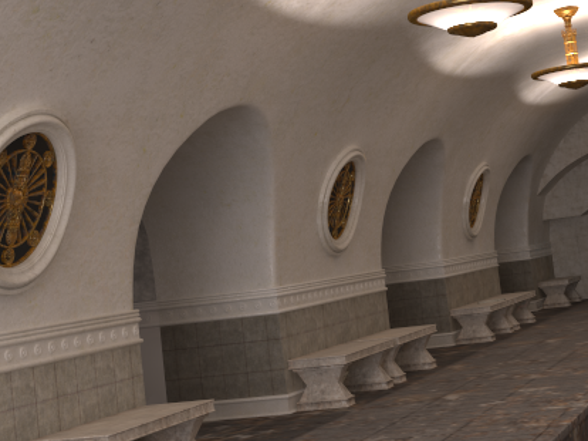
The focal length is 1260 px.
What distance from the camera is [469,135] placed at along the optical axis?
1796cm

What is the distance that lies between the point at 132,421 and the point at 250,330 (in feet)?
12.5

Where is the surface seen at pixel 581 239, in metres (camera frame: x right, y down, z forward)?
(5.87, 0.41, 25.39)

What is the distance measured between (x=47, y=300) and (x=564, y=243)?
18.1m

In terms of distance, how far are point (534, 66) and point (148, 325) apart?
23.9ft

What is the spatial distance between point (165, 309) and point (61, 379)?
395 cm

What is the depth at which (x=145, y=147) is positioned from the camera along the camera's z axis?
32.3 ft

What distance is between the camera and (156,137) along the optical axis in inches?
392

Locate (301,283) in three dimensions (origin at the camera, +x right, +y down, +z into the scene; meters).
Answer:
(0.09, 0.64, 13.10)

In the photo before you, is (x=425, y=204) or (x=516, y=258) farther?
(x=516, y=258)

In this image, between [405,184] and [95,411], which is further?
[405,184]

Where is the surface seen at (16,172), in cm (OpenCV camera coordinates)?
(-177, -32, 840)

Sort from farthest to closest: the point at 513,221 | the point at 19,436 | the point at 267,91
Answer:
the point at 513,221
the point at 267,91
the point at 19,436

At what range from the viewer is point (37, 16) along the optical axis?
7.86 m

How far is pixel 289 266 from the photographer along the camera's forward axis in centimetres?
1286

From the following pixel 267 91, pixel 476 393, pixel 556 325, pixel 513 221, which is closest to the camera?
pixel 267 91

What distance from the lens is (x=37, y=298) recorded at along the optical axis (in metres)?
8.85

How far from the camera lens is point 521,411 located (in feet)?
34.1

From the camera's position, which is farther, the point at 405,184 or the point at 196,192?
the point at 405,184

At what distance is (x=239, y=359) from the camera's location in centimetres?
1268

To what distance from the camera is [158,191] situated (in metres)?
12.7

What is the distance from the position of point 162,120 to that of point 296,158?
9.49 feet

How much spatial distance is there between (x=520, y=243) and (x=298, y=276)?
448 inches
